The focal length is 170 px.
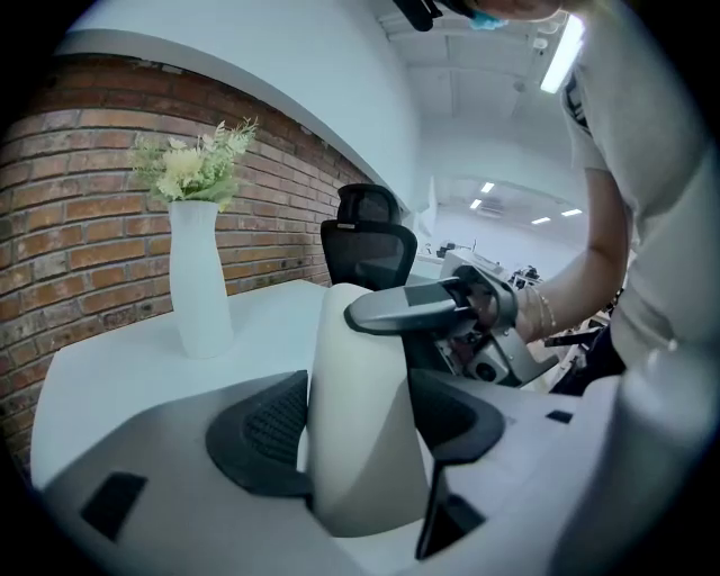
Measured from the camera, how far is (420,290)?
12.4 centimetres

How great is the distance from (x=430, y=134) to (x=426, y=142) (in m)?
0.164

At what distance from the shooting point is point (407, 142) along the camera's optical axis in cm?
156.2

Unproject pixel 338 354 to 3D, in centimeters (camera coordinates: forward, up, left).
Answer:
(9.8, -4.1, 1.3)

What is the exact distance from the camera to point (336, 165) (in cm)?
90.8

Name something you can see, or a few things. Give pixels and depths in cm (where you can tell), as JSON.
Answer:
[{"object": "vase", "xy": [199, 282]}, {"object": "case", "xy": [360, 395], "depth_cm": 7.5}]

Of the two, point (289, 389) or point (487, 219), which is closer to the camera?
point (289, 389)

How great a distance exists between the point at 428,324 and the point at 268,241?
73.0cm

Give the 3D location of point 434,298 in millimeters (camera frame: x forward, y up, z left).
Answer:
(117, -8, -54)

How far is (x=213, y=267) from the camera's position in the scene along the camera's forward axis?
211 mm

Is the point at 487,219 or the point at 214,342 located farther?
the point at 487,219

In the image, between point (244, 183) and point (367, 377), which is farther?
point (244, 183)

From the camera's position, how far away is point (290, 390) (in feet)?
0.218

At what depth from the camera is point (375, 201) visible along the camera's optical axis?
1.970 feet

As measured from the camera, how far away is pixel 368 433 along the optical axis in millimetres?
63

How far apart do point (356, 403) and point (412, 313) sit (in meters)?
0.065

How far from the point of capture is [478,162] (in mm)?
1857

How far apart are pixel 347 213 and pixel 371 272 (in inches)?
10.31
